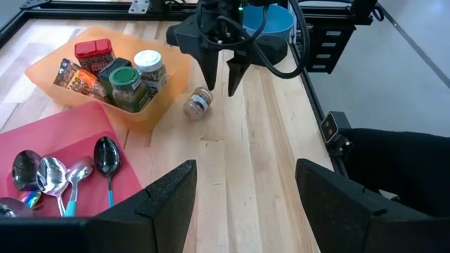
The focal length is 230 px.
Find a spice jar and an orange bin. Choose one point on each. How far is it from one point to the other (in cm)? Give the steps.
Spice jar: at (130, 94), depth ≈ 36.5 cm
Orange bin: at (139, 121), depth ≈ 38.4 cm
Offset in the image plane ≈ 4.4 cm
Depth offset = 38.4 - 36.5 = 1.9 cm
Distance = sqrt(offset in the image plane^2 + depth offset^2) = sqrt(4.4^2 + 1.9^2) = 4.8 cm
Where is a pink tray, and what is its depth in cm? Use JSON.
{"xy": [61, 136], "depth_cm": 38.2}
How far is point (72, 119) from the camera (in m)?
0.373
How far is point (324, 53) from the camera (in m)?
0.764
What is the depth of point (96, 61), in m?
0.395
